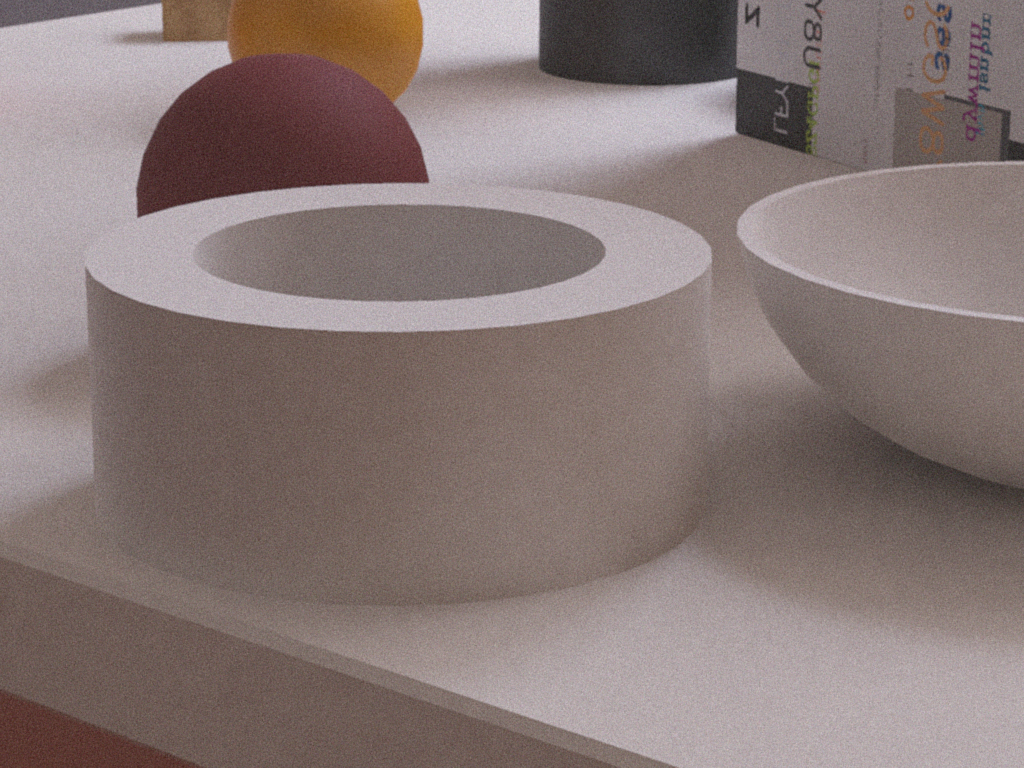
Depth comparison of the spot at pixel (466,427) and the spot at pixel (1013,163): the farther is the spot at pixel (1013,163).
The camera sees the spot at pixel (434,304) at a depth of 46.6 centimetres.
The camera sees the spot at pixel (903,287) at a depth of 58.8 centimetres.
The camera is separated from the spot at pixel (473,461) by 45.7 centimetres.
Measured from the camera, the spot at pixel (605,0) is 93.2 centimetres away.
Taking depth into account, the spot at pixel (990,662) and the spot at pixel (605,0) are 52.5 centimetres apart.
The distance from the camera to the spot at pixel (990,662) is 43.9 centimetres.
The distance of the spot at pixel (466,427) from the spot at pixel (1013,163) is about 19.5 centimetres.
